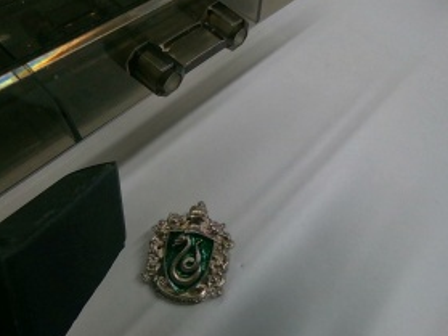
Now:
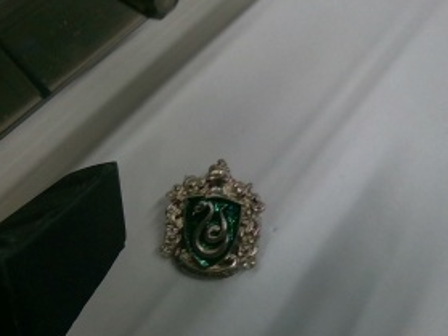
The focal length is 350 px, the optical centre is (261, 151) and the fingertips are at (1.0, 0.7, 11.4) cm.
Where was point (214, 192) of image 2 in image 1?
[193, 228]
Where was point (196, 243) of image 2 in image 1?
[173, 271]
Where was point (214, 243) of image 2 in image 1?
[188, 272]
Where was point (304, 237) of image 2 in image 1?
[266, 274]
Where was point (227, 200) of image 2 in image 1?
[202, 236]
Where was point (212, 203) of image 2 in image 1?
[190, 237]
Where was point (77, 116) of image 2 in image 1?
[84, 156]
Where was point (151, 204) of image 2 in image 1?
[137, 236]
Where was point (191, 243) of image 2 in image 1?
[169, 271]
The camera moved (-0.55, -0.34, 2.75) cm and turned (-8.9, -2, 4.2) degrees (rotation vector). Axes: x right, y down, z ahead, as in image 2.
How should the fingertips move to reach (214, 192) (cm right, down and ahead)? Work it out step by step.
In image 1: (193, 228)
Lens distortion: small
With the camera's turn undone = (193, 228) rotated by (8.9, 2, -4.2) degrees = (211, 176)
Disparity in y = 176 - 192 = -16 px
Pixels from centre = 176 - 151 = 25 px
Depth = (focal length * move down - pixels from centre * move ahead) / disparity = (350 * (-0.34) - 25 * 2.75) / (-16) = (-119 - 68.75) / (-16) = -187.75 / (-16) = 11.7 cm
Right of the camera = (x - centre x) * depth / focal length = (214 - 261) * 11.7 / 350 = -1.6 cm
Down from the camera = (y - centre y) * depth / focal length = (192 - 151) * 11.7 / 350 = 1.4 cm
Offset = (right, down, depth) - fingertips = (-1.6, 1.4, 11.7) - (1.0, 0.7, 11.4) = (-2.6, 0.7, 0.3) cm
Would closing now pinch that exact spot? maybe
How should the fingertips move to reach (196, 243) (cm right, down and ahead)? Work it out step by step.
In image 1: (173, 271)
Lens distortion: small
With the camera's turn undone = (173, 271) rotated by (8.9, 2, -4.2) degrees = (196, 218)
Disparity in y = 218 - 243 = -25 px
Pixels from centre = 218 - 151 = 67 px
Depth = (focal length * move down - pixels from centre * move ahead) / disparity = (350 * (-0.34) - 67 * 2.75) / (-25) = (-119 - 184.25) / (-25) = -303.25 / (-25) = 12.1 cm
Right of the camera = (x - centre x) * depth / focal length = (196 - 261) * 12.1 / 350 = -2.2 cm
Down from the camera = (y - centre y) * depth / focal length = (243 - 151) * 12.1 / 350 = 3.2 cm
Offset = (right, down, depth) - fingertips = (-2.2, 3.2, 12.1) - (1.0, 0.7, 11.4) = (-3.2, 2.5, 0.7) cm
Would closing now pinch that exact spot? no
